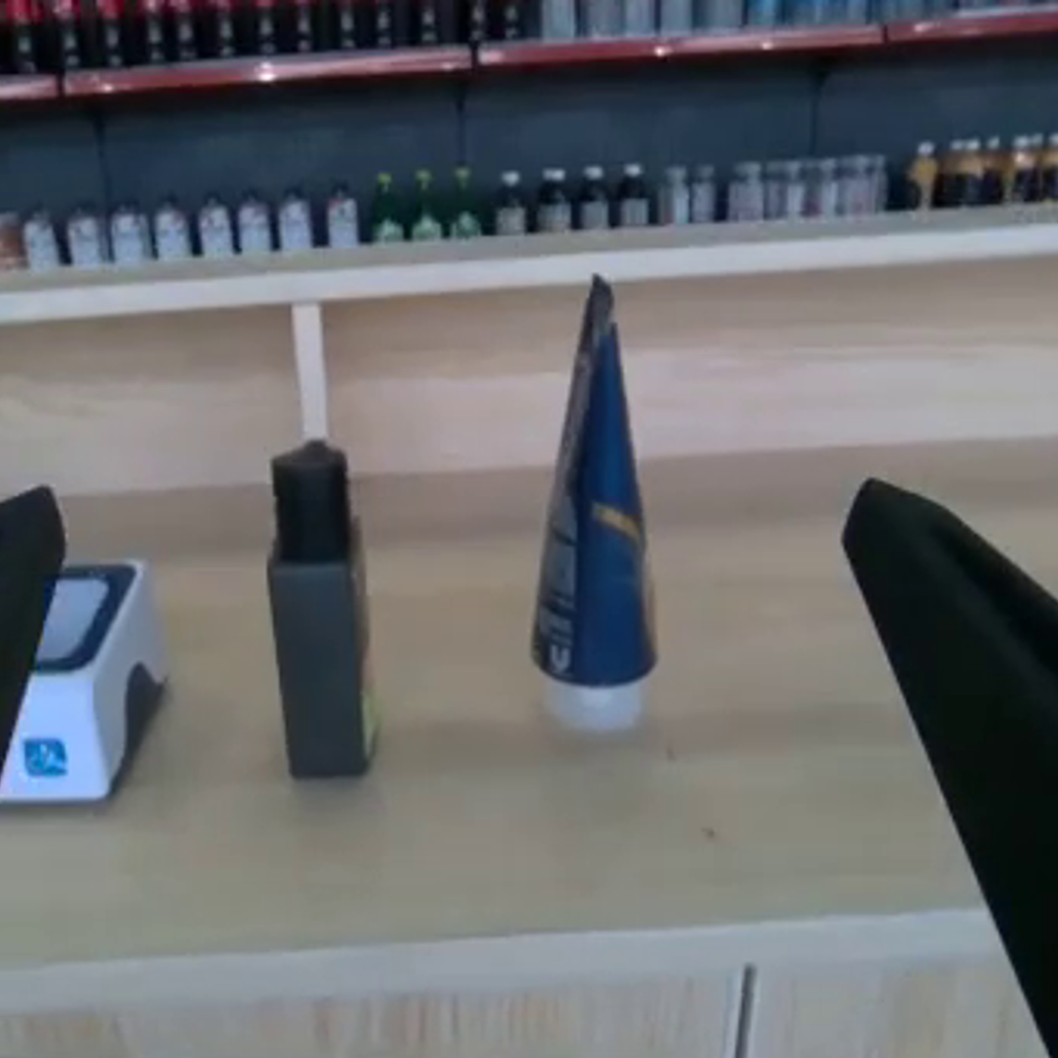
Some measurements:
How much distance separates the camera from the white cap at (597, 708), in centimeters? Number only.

43.8

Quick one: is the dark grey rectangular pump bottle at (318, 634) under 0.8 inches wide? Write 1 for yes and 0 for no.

0

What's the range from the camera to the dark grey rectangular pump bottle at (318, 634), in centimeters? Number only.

39.9

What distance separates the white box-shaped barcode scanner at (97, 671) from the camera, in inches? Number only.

16.4

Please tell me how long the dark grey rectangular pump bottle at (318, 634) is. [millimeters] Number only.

141

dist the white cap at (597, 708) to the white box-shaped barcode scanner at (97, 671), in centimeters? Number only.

21.2

